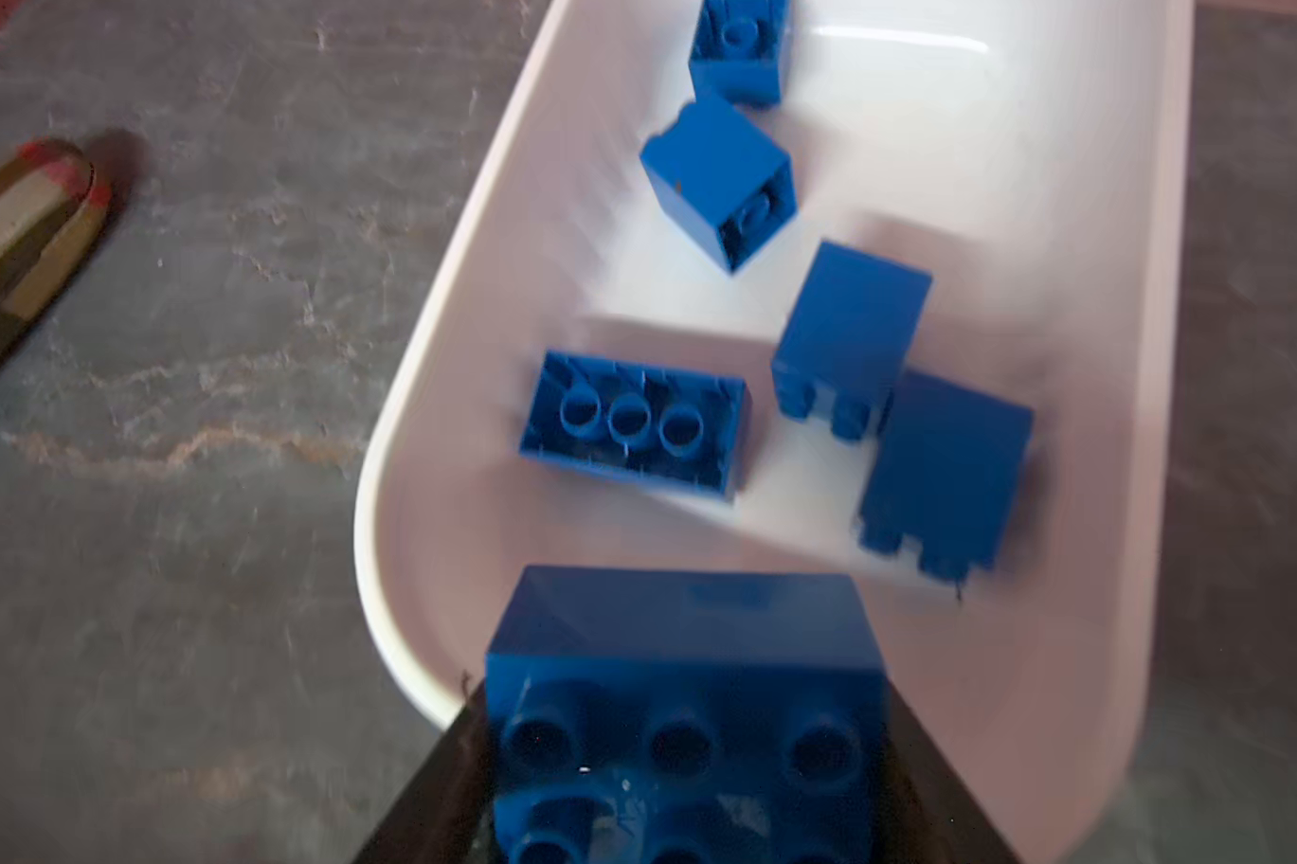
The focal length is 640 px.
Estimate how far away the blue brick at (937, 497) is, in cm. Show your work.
Real size ≈ 4.2 cm
Opposite edges: (918, 564), (969, 389)
Apparent size = √((969 − 918)² + (564 − 389)²) = 182 px
Depth = focal length × real size / apparent size = 640 × 4.2 / 182 = 14.8 cm
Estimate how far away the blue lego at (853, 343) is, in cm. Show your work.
Real size ≈ 3.1 cm
Opposite edges: (789, 318), (902, 363)
Apparent size = √((902 − 789)² + (363 − 318)²) = 122 px
Depth = focal length × real size / apparent size = 640 × 3.1 / 122 = 16.3 cm
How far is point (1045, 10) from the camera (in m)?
0.197
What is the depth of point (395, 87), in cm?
29.3
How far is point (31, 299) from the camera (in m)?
0.281
